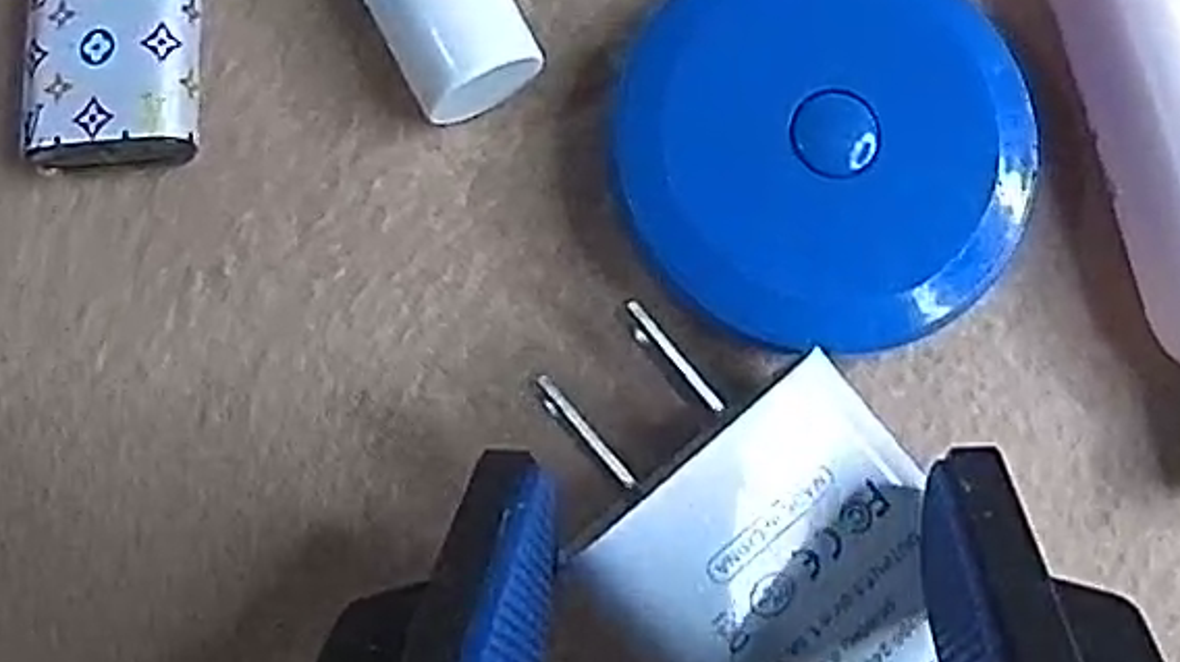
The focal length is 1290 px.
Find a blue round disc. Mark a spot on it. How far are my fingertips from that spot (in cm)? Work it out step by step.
Where the fingertips would meet: at (745, 506), depth ≈ 12.9 cm
Blue round disc: at (827, 133), depth ≈ 14.7 cm
Ahead = object depth − fingertip depth = 14.7 − 12.9 = 1.8 cm
Right of the fingertips ≈ 0.9 cm
Down from the fingertips ≈ -3.9 cm
Distance = √(ahead² + right² + down²) = √(1.8² + 0.9² + (-3.9)²) = 4.4 cm
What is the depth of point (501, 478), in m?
0.12
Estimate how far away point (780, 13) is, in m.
0.15
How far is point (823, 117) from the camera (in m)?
0.15
